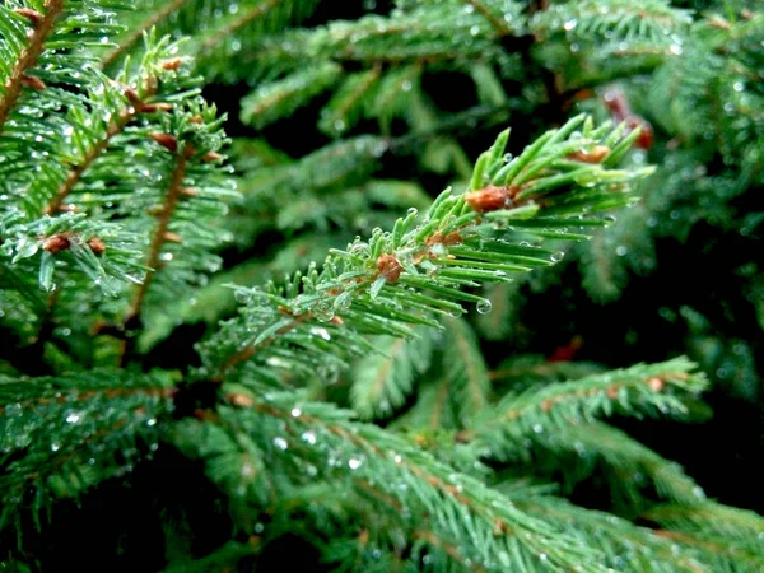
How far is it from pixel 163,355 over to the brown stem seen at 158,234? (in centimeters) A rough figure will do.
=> Approx. 4 centimeters
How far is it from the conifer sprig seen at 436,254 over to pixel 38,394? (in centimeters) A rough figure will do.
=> Approx. 11 centimeters
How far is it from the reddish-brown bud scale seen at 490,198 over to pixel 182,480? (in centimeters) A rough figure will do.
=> Approx. 13 centimeters
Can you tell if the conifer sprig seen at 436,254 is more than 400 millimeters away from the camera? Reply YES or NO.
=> NO
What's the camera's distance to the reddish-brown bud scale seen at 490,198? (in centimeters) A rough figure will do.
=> Approx. 18 centimeters
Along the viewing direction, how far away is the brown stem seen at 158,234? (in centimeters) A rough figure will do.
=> Approx. 25 centimeters
